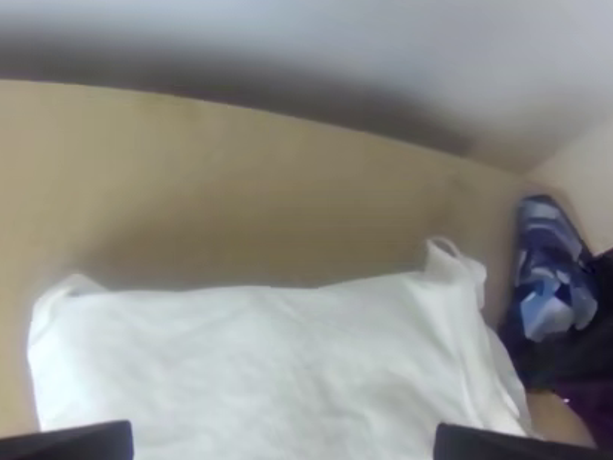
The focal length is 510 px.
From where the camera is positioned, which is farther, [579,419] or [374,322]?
[579,419]

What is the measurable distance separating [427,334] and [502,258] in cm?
24.5

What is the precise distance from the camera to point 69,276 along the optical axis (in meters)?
0.24

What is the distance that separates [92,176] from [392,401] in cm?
20.8

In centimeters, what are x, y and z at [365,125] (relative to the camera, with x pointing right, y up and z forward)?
(8.8, 15.8, 76.1)

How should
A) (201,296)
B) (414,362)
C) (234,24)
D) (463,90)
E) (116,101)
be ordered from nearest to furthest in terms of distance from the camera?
(201,296) → (414,362) → (116,101) → (234,24) → (463,90)

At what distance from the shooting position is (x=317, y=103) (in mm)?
677

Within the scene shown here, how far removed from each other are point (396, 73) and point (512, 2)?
18.5 centimetres

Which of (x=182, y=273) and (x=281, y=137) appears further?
(x=281, y=137)

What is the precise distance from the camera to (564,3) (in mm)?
576

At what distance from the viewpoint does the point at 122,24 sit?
0.46 m

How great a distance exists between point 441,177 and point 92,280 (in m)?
0.35

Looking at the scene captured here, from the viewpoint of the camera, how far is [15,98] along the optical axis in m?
0.28

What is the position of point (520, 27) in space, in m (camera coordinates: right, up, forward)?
(0.285, 0.280, 0.614)

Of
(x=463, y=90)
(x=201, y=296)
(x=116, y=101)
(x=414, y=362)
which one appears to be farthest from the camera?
(x=463, y=90)

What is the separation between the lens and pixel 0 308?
21.4 centimetres

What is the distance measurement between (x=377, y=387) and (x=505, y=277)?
281 mm

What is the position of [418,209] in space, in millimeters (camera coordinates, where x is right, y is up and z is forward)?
(99, 20, 446)

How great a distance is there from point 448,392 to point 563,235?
30.4 centimetres

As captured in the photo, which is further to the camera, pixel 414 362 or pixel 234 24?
pixel 234 24

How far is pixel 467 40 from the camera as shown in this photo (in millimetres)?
621

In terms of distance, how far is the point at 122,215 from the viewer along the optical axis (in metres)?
0.28

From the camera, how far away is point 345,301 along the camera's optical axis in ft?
0.89
